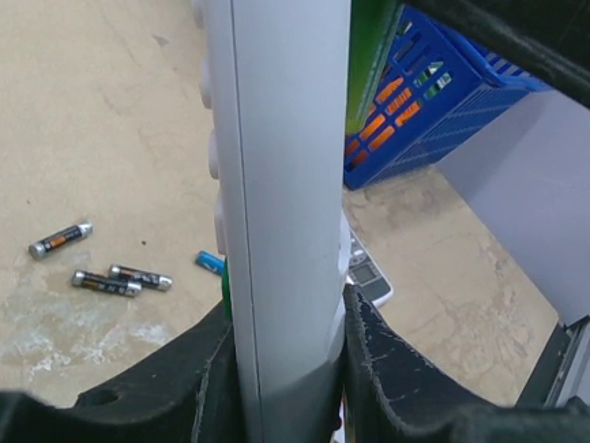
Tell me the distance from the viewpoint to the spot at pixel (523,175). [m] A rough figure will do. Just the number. 0.74
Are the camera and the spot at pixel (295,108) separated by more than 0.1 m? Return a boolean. False
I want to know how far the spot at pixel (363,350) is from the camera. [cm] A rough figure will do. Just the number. 10
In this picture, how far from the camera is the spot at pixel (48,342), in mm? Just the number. 319
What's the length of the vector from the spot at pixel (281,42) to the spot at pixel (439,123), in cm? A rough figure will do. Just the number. 48
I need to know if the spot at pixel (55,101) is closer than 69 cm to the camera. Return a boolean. True
